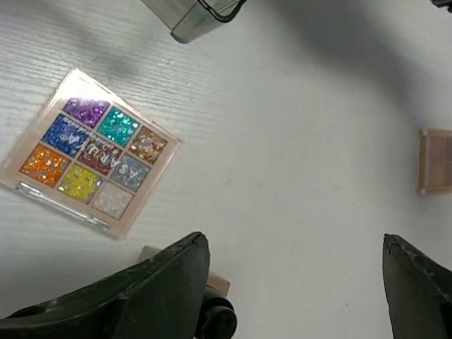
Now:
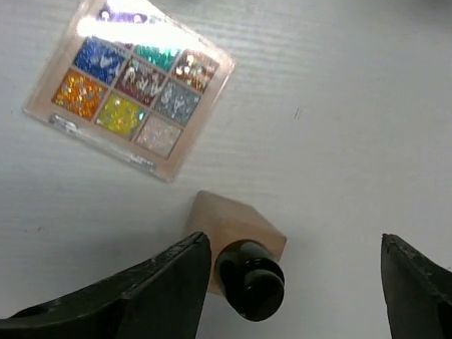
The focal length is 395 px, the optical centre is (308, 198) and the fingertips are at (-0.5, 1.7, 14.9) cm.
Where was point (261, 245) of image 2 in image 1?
[212, 287]
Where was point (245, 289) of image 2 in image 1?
[207, 322]
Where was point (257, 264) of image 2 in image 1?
[213, 302]
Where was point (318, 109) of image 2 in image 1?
[244, 177]
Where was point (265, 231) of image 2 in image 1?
[213, 277]
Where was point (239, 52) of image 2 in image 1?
[182, 132]
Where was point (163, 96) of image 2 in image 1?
[120, 167]
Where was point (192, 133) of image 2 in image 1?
[142, 198]
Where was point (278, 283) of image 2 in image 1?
[233, 315]
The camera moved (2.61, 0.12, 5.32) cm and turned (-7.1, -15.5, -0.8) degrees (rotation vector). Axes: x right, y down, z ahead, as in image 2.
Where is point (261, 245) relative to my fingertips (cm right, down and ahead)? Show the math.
Same point in image 1: (212, 287)
Lens distortion: small
Without the rotation = (212, 287) rotated by (7.1, 15.5, 0.8) degrees = (321, 234)
Parallax in x = 321 − 261 = 60 px
Pixels from centre = 321 − 308 = 13 px
Depth = (focal length × move right − pixels from centre × move ahead) / parallax = (395 × 2.61 − 13 × 5.32) / 60 = (1030.95 − 69.16) / 60 = 961.79 / 60 = 16.0 cm
Right of the camera = (x − centre x) × depth / focal length = (261 − 308) × 16.0 / 395 = -1.9 cm
Down from the camera = (y − centre y) × depth / focal length = (245 − 198) × 16.0 / 395 = 1.9 cm
From the fingertips = (right, down, depth) − fingertips = (-1.9, 1.9, 16.0) − (-0.5, 1.7, 14.9) = (-1.4, 0.2, 1.1) cm
Between the fingers? yes
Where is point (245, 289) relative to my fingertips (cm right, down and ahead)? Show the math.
Same point in image 1: (207, 322)
Lens distortion: small
Without the rotation = (207, 322) rotated by (7.1, 15.5, 0.8) degrees = (316, 266)
Parallax in x = 316 − 245 = 71 px
Pixels from centre = 316 − 308 = 8 px
Depth = (focal length × move right − pixels from centre × move ahead) / parallax = (395 × 2.61 − 8 × 5.32) / 71 = (1030.95 − 42.56) / 71 = 988.39 / 71 = 13.9 cm
Right of the camera = (x − centre x) × depth / focal length = (245 − 308) × 13.9 / 395 = -2.2 cm
Down from the camera = (y − centre y) × depth / focal length = (289 − 198) × 13.9 / 395 = 3.2 cm
From the fingertips = (right, down, depth) − fingertips = (-2.2, 3.2, 13.9) − (-0.5, 1.7, 14.9) = (-1.7, 1.5, -1.0) cm
Between the fingers? yes
